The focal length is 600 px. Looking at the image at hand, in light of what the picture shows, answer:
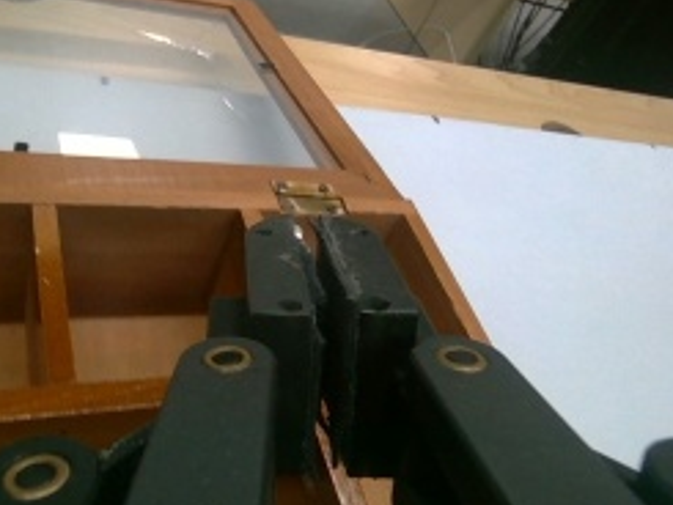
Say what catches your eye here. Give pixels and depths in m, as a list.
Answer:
- hinged back wall (4,174): 0.160 m

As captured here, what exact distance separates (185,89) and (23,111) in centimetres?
7.7

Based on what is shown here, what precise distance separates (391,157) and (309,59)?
0.117 meters

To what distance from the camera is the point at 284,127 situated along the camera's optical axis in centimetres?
26.3

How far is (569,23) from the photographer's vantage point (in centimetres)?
150.1

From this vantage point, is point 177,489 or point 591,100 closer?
point 177,489

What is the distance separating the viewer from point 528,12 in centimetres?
189.9

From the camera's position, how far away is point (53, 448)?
5.7cm

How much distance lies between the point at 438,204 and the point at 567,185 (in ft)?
0.368

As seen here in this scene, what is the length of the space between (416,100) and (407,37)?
163.8 cm

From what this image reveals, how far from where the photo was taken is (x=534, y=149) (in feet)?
1.336

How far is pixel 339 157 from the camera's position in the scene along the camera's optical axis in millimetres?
240

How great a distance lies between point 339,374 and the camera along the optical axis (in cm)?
8.7

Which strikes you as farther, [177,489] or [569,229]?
[569,229]

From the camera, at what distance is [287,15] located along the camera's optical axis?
6.443ft

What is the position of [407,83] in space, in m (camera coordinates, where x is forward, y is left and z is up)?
(0.439, -0.049, 0.121)

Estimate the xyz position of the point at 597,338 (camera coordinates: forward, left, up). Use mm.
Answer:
(307, -123, -42)

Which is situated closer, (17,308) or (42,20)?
(17,308)
